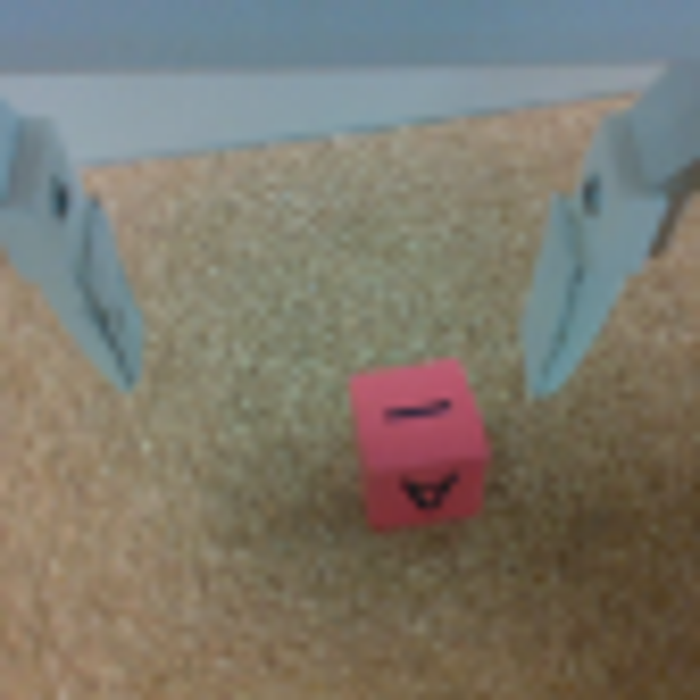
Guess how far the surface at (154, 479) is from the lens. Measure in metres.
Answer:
About 0.278m.
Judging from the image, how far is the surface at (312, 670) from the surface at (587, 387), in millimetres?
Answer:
Straight line: 130mm.
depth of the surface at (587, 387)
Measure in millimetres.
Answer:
Roughly 296mm.
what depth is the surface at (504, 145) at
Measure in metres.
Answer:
Roughly 0.376m from the viewpoint.
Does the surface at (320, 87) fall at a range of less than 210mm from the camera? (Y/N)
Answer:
N
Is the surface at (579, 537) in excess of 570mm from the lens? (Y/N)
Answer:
N
